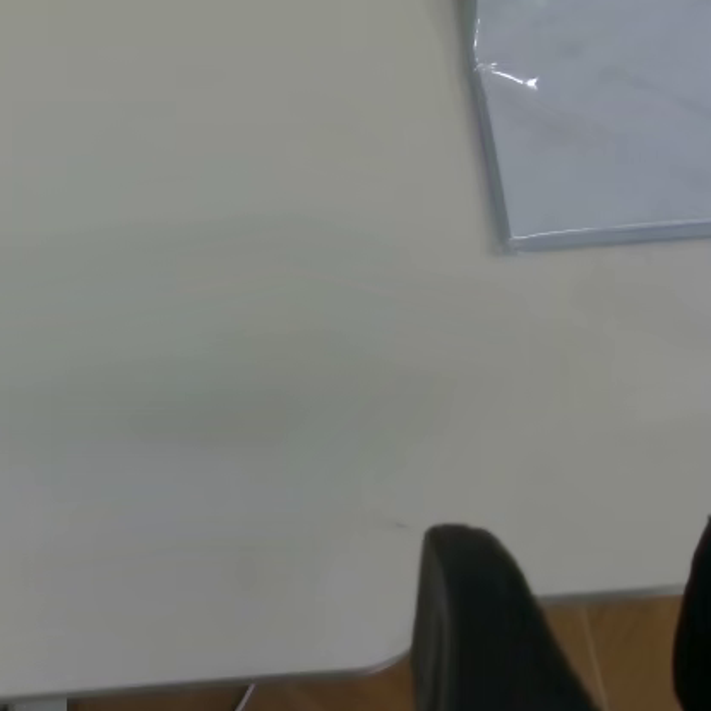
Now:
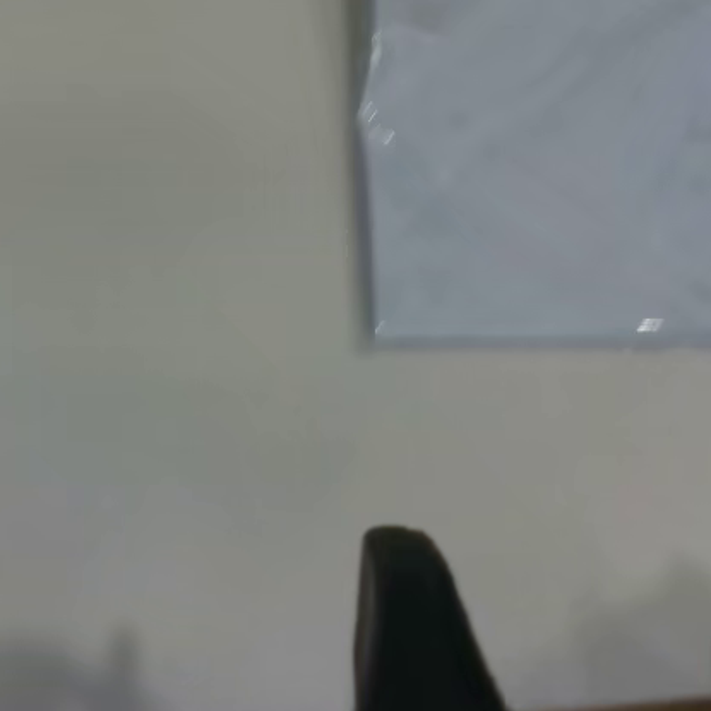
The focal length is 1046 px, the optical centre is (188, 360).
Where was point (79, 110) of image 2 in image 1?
[209, 84]
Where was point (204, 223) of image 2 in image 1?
[330, 163]
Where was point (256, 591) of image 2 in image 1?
[409, 481]
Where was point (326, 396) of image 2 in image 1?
[463, 302]
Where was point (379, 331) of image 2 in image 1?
[512, 240]
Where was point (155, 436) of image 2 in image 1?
[297, 346]
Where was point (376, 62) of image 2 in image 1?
[482, 16]
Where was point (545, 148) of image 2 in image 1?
[661, 69]
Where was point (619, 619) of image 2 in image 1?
out of view
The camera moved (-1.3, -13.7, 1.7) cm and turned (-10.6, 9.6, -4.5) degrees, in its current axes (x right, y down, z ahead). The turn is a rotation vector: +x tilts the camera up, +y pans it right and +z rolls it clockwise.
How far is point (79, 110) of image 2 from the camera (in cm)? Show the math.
Same point in image 1: (209, 84)
Lens distortion: small
With the camera's turn undone = (209, 84) rotated by (10.6, -9.6, 4.5) degrees = (59, -145)
Parallax in y = -145 - 110 = -255 px
Pixels from centre = -145 - 360 = -505 px
Depth = (focal length * move down - pixels from centre * move ahead) / parallax = (1046 * (-13.7) - (-505) * 1.7) / (-255) = (-14330.2 - (-858.5)) / (-255) = -13471.7 / (-255) = 52.8 cm
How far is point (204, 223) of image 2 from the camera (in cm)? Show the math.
Same point in image 1: (330, 163)
Lens distortion: small
With the camera's turn undone = (330, 163) rotated by (10.6, -9.6, 4.5) degrees = (180, -39)
Parallax in y = -39 - 223 = -262 px
Pixels from centre = -39 - 360 = -399 px
Depth = (focal length * move down - pixels from centre * move ahead) / parallax = (1046 * (-13.7) - (-399) * 1.7) / (-262) = (-14330.2 - (-678.3)) / (-262) = -13651.9 / (-262) = 52.1 cm
